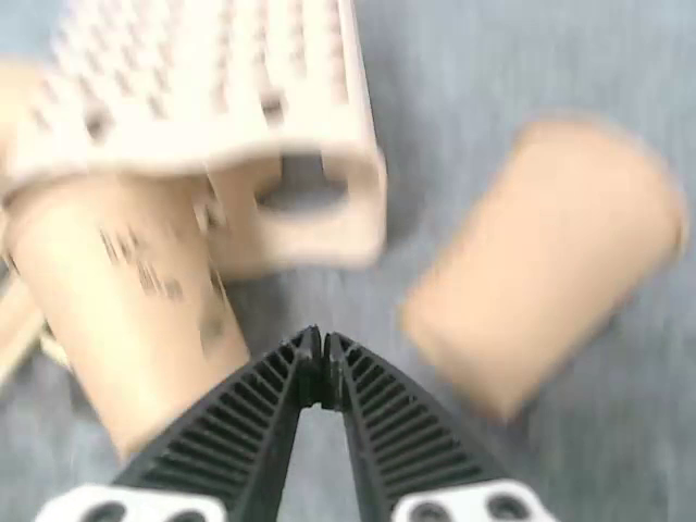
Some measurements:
[request] Determine whether pixel (154, 224) or pixel (219, 174) is closer to the camera.
[reply] pixel (154, 224)
[request] Determine whether pixel (472, 82) or pixel (73, 424) is closer to the camera.
[reply] pixel (73, 424)
[request] Determine whether pixel (302, 171) or pixel (197, 432) is closer to the camera.
[reply] pixel (197, 432)
[request] Is the camera more than 7 cm away from pixel (512, 381)?
[reply] yes
[request] Can you estimate how far pixel (154, 224) is from pixel (472, 82) (cm)? Number only.
[reply] 20.9
